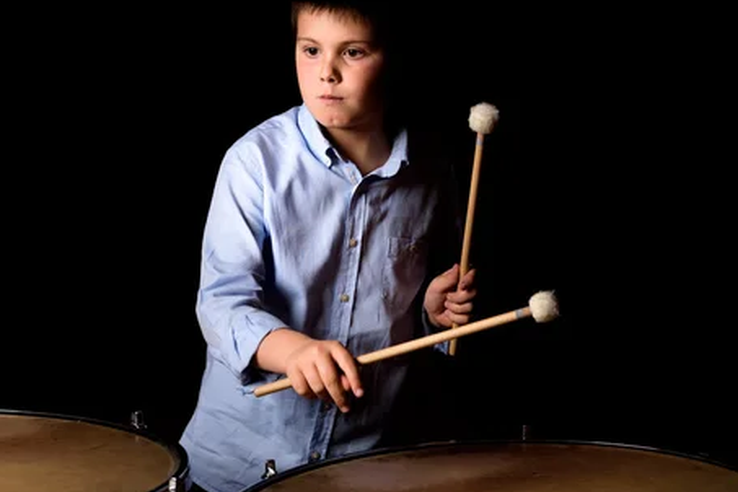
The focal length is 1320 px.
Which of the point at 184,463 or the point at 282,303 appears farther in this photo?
the point at 282,303

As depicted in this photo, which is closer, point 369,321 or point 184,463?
point 184,463

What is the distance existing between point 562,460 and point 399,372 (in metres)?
0.32

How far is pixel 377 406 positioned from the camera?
1.73 meters

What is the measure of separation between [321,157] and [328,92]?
94 mm

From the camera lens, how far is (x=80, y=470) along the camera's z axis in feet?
4.56

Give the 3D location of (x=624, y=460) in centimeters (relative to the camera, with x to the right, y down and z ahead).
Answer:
(29, 24, 150)

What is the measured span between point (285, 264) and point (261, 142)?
0.53 ft

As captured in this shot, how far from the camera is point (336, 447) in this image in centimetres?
170

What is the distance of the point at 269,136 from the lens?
5.60 feet

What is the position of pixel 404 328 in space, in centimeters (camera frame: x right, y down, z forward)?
(5, 11, 175)

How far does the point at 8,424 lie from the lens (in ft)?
5.24

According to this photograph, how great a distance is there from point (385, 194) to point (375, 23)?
8.8 inches

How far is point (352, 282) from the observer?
1699 mm

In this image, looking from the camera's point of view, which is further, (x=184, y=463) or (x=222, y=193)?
(x=222, y=193)

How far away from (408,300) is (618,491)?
0.47 metres

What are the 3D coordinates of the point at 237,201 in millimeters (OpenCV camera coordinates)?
(-166, -56, 1655)

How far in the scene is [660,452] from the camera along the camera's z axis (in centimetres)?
152

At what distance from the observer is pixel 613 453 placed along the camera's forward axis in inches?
60.0

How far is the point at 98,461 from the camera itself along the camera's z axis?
142cm

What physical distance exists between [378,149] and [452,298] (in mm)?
222
